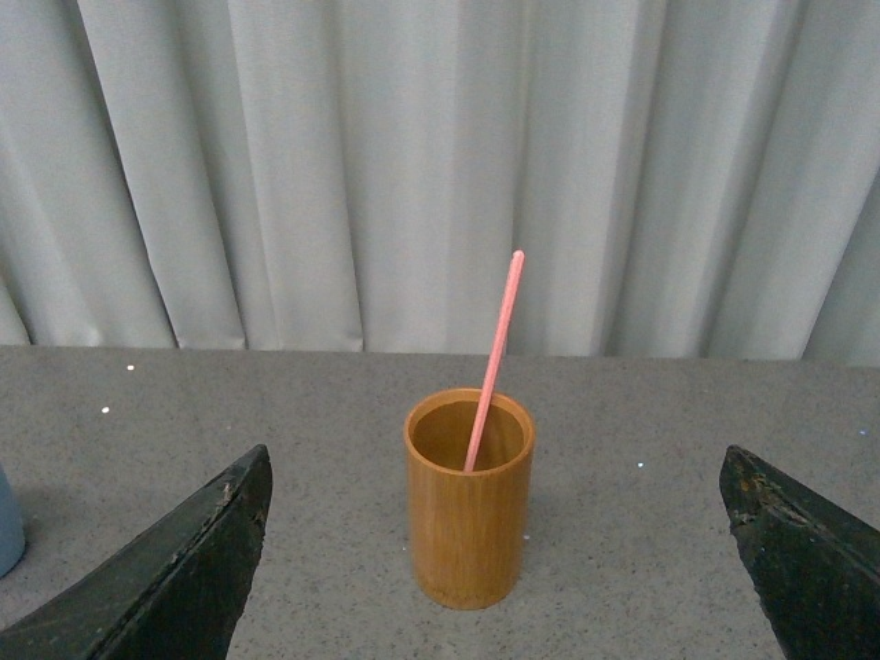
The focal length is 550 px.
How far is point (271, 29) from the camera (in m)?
0.466
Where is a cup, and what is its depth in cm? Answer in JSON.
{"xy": [465, 514], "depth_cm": 32.5}
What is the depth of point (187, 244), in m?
0.576
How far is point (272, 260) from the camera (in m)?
0.584
